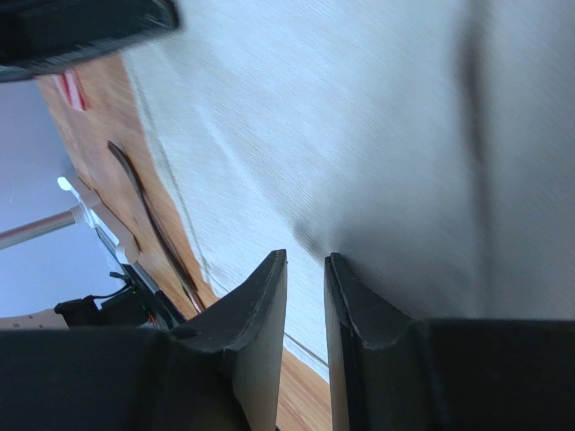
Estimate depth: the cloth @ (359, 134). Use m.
0.12 m or so.

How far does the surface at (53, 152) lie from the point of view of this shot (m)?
Roughly 0.75 m from the viewpoint.

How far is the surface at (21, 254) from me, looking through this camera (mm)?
813 mm or so.

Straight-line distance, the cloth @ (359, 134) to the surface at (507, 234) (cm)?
Somewhere around 5 cm.

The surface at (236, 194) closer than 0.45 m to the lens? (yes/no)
Yes.

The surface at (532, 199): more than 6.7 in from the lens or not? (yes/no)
No.

